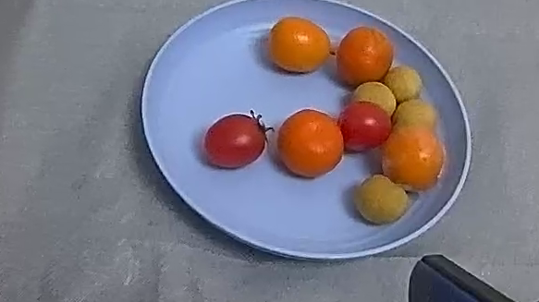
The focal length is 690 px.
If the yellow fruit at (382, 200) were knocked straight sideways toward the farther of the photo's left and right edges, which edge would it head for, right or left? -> left
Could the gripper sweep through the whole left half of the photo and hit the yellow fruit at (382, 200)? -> no
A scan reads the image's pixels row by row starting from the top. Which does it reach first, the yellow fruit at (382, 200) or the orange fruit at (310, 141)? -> the orange fruit
